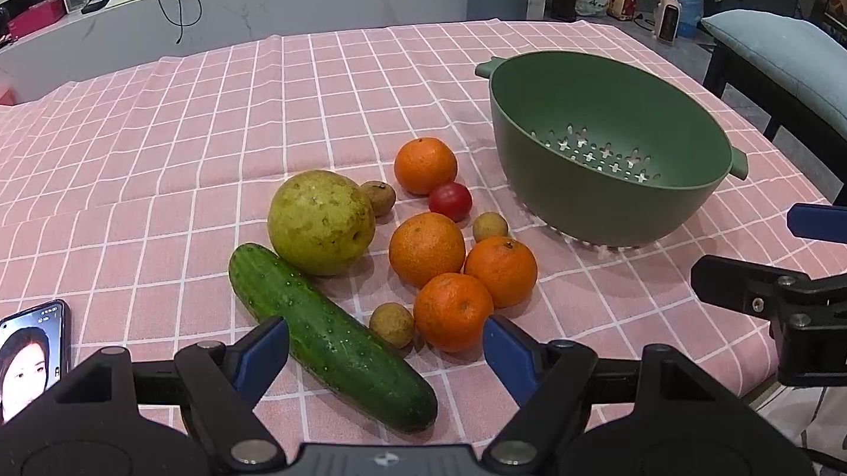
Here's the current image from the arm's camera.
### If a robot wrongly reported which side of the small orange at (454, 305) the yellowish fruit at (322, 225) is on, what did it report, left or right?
right

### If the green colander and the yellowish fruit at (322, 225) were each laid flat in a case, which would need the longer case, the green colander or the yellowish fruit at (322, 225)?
the green colander

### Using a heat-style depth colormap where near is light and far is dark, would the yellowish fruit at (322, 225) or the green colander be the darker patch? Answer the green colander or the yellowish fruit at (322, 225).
the green colander

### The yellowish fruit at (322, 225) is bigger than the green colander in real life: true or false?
false

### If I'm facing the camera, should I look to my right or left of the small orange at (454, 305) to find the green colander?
left

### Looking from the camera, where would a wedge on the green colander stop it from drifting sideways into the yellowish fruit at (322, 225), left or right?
left

